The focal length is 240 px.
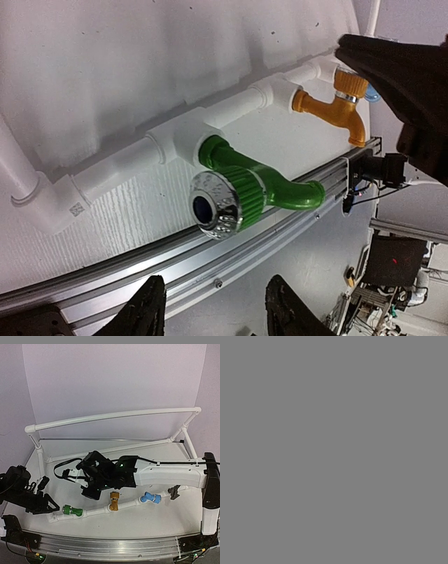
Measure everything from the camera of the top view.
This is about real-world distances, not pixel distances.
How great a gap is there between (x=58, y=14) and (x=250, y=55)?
0.236 m

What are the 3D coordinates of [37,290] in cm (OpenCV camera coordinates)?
(-16.5, 11.5, 15.2)

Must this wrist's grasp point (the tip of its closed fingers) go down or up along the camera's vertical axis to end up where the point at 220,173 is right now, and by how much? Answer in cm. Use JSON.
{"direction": "up", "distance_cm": 4.7}

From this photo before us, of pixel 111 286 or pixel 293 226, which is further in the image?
pixel 293 226

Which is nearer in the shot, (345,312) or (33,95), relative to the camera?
(33,95)

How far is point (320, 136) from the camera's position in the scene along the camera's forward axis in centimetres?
42.9

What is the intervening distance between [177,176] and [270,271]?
23.1 cm

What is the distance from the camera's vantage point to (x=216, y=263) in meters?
0.275

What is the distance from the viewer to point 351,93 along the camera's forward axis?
216mm

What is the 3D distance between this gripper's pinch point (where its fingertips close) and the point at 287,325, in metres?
0.038

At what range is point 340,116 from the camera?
23.6cm

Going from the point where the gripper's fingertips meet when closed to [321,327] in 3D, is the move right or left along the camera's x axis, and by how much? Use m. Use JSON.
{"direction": "right", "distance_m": 0.031}

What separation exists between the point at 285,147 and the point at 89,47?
295 millimetres

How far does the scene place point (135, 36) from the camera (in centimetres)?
19.9

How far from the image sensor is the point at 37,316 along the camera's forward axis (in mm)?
141

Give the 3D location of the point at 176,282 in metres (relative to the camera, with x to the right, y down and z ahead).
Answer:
(-0.047, 0.134, 0.245)

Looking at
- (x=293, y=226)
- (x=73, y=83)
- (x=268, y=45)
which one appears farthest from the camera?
(x=293, y=226)

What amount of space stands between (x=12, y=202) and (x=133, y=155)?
0.340ft

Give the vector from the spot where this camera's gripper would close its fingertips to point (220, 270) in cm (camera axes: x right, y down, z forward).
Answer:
(0.3, 8.1, 18.5)

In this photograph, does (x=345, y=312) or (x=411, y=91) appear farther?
(x=345, y=312)

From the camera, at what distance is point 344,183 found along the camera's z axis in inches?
19.45

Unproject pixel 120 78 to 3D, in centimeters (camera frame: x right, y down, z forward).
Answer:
(-9.0, -7.8, 19.6)

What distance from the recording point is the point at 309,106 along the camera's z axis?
26.2 cm

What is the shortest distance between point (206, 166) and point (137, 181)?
2.95 inches

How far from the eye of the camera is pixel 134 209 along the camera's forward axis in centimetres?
21.7

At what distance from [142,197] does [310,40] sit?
1.326 ft

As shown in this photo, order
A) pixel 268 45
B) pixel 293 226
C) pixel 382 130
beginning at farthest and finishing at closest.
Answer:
pixel 382 130 → pixel 293 226 → pixel 268 45
